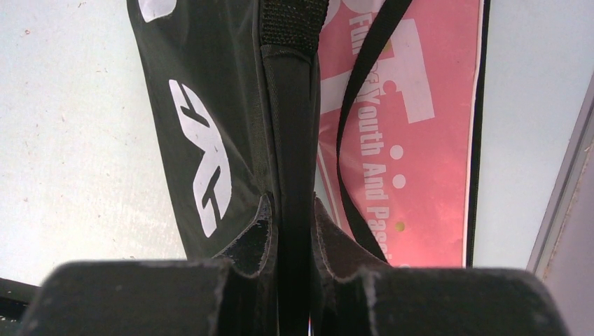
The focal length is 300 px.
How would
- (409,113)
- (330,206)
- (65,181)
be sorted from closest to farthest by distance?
(409,113)
(330,206)
(65,181)

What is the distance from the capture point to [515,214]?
0.959 feet

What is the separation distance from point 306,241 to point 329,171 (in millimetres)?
179

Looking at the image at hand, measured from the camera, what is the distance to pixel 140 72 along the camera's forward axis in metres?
0.28

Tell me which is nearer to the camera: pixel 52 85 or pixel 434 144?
pixel 434 144

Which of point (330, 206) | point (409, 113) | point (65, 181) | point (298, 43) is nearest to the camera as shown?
point (298, 43)

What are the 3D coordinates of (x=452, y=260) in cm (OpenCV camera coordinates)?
(13.4, 8.1, 26.1)

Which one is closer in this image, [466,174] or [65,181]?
[466,174]

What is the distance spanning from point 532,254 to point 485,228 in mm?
57

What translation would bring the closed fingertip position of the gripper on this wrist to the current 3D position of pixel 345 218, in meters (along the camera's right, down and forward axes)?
(0.042, 0.027, 0.115)

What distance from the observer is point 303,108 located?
0.325ft

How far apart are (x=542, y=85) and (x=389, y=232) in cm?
20.1

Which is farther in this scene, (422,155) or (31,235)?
(31,235)

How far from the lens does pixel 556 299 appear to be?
0.31 metres

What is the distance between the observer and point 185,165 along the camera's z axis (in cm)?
27.8

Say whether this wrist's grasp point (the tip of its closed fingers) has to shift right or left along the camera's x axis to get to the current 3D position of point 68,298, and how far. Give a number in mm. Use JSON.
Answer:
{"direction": "left", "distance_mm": 23}

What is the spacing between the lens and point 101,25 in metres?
0.28

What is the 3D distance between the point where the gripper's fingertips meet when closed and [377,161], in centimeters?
12.1

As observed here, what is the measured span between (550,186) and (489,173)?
0.203 feet

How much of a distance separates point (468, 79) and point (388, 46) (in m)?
0.08

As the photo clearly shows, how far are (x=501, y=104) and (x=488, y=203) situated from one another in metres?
0.10

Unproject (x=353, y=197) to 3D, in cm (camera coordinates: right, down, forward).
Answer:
(4.6, 2.5, 25.8)

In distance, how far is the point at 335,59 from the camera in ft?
0.83

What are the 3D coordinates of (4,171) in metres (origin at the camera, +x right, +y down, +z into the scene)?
(-0.292, 0.004, 0.296)

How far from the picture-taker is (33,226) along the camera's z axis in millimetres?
302

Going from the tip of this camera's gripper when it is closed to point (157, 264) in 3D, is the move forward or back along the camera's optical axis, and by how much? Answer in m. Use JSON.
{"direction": "back", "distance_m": 0.116}

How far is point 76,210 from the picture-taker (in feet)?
0.98
